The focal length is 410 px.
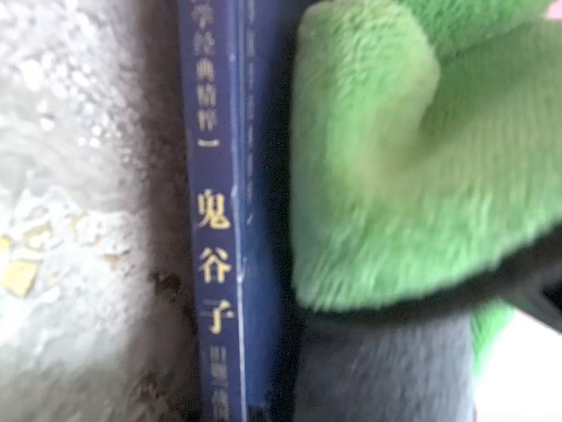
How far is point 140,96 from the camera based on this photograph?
0.216 feet

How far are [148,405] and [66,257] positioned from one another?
4.1 centimetres

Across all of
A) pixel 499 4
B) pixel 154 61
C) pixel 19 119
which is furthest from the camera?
pixel 499 4

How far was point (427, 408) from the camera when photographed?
0.315ft

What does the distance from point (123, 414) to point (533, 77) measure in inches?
3.95

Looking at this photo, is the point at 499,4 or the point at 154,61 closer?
the point at 154,61

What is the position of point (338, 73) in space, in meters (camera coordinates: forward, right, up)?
(0.082, 0.011, 0.026)

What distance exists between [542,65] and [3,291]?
3.97 inches

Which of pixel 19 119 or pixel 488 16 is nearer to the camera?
pixel 19 119

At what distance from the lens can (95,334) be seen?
0.215 ft

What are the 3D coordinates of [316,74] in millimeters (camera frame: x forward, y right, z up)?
(86, 7, 27)

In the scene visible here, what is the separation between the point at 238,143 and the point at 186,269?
3.2 centimetres

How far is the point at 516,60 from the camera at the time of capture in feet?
0.29

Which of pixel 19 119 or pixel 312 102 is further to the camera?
pixel 312 102

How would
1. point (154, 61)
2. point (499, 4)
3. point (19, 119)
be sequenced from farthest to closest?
point (499, 4) → point (154, 61) → point (19, 119)

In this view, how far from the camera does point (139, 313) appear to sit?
0.247ft

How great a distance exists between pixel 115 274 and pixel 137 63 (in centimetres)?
3.4

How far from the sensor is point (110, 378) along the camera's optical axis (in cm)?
7.1

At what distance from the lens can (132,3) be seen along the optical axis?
0.06 metres

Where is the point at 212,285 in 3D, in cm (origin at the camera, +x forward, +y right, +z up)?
(7.6, -1.3, -1.3)

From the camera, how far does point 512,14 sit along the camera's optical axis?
9.3 cm

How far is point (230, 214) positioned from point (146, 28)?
33mm

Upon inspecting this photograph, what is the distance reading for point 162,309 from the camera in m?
0.08
